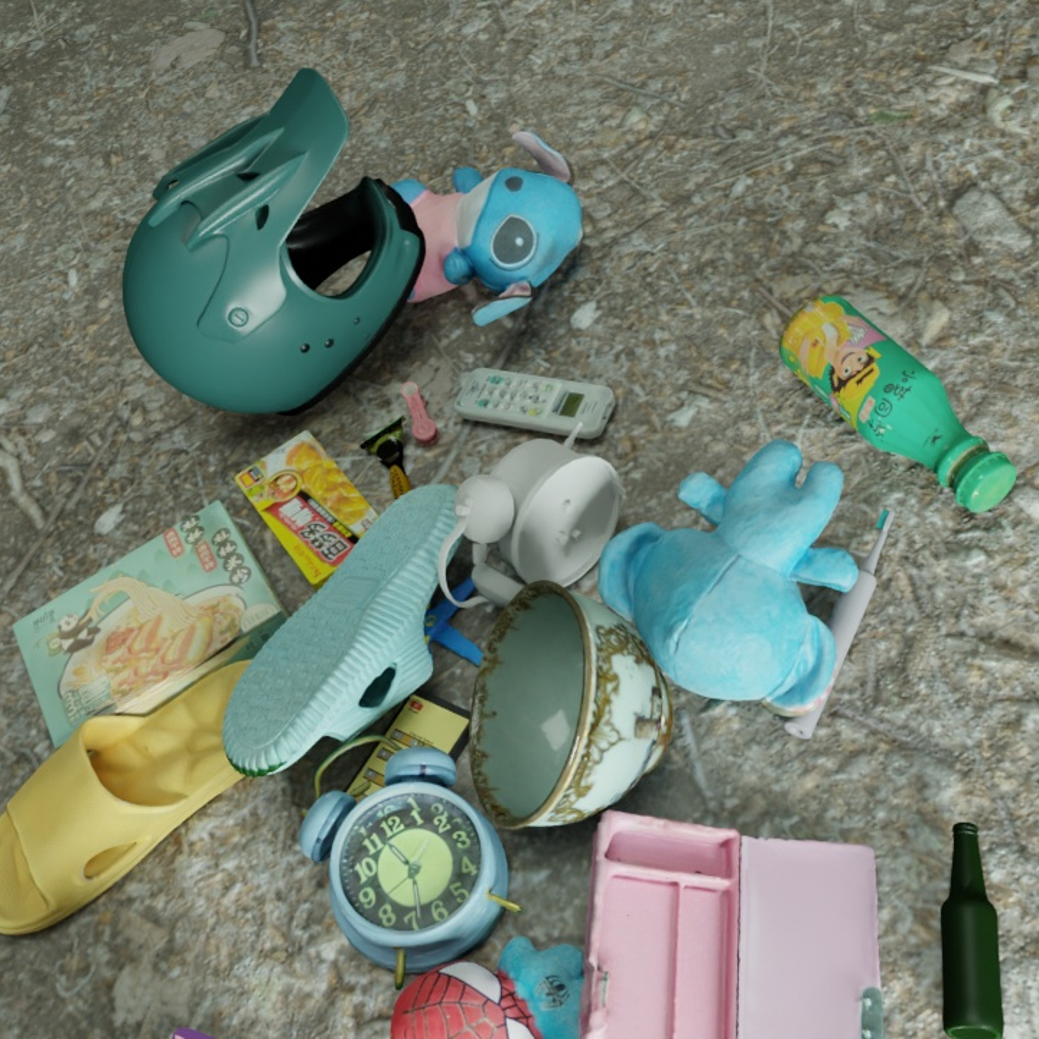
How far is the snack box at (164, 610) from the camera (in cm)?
103.7
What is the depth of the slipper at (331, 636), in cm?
96.0
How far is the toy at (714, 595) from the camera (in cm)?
90.0
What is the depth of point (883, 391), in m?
0.941
